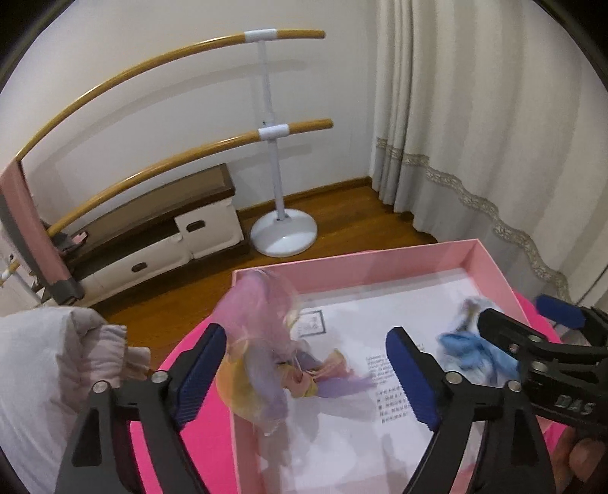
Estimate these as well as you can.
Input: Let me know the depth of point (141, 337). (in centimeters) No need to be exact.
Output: In this image, the depth of point (141, 337) is roughly 101 centimeters.
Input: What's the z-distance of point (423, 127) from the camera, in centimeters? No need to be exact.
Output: Seen from the camera, point (423, 127) lies at a depth of 97 centimeters.
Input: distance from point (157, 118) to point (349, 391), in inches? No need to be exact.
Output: The distance separating point (157, 118) and point (349, 391) is roughly 52 inches.
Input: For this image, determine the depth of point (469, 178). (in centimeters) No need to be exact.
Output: From where the picture was taken, point (469, 178) is about 84 centimeters away.
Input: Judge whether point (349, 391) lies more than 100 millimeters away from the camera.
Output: Yes
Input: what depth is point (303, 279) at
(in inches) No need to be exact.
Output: From the lens, point (303, 279) is about 11 inches away.
